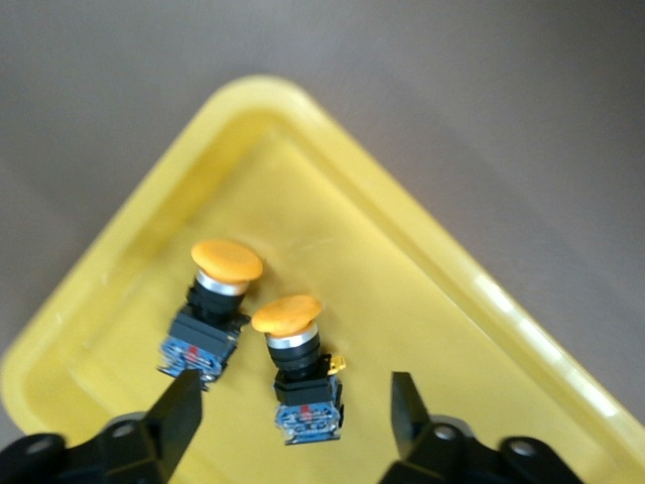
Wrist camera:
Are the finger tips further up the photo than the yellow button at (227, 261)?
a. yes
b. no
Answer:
b
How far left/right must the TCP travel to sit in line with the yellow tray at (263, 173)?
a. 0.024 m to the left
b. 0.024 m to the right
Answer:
a
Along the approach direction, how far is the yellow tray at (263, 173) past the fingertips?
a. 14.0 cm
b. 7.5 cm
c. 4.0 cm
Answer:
b
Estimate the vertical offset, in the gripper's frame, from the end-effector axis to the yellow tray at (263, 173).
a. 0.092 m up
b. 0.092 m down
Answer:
a
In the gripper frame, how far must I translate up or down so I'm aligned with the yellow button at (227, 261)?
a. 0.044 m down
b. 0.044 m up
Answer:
b
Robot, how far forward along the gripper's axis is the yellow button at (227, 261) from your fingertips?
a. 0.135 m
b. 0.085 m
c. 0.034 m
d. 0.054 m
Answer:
d
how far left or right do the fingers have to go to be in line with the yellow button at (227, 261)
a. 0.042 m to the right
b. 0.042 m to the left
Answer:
b
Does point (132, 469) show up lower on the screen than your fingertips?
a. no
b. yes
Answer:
b
